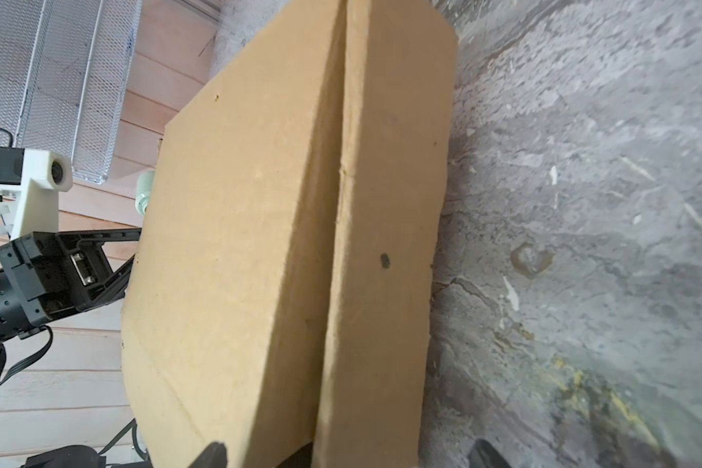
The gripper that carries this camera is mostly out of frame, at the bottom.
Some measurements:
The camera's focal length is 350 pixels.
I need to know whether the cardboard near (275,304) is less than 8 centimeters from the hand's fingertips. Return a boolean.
true

